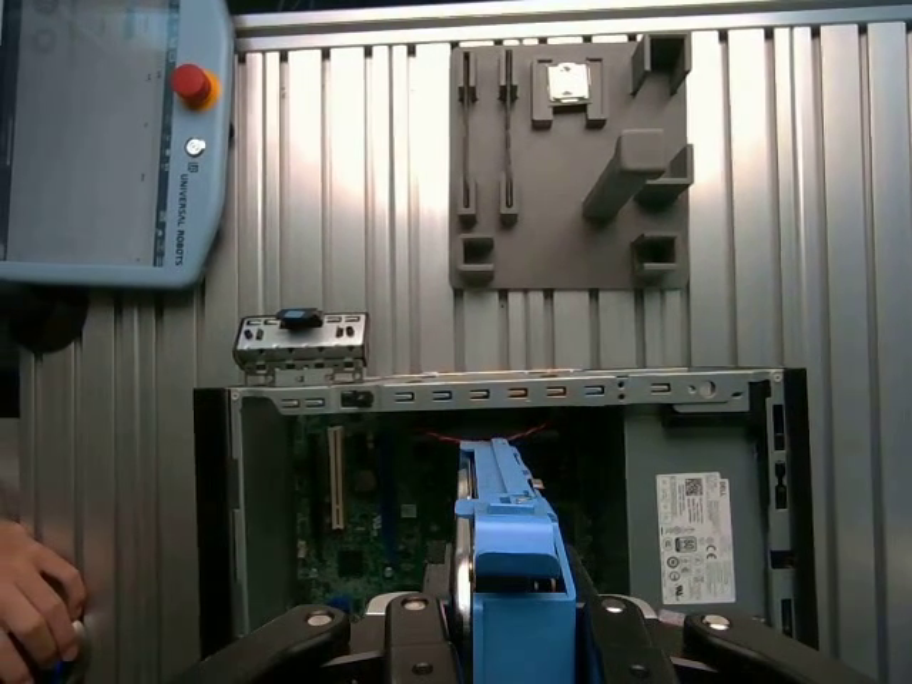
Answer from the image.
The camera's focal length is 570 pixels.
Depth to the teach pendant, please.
49.5 cm
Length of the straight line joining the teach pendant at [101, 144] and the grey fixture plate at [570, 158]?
41.5 cm
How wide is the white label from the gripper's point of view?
4.3 cm
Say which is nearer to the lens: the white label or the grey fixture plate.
the white label
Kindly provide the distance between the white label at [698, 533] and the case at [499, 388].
14.8 cm
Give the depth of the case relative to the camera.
32.7 cm
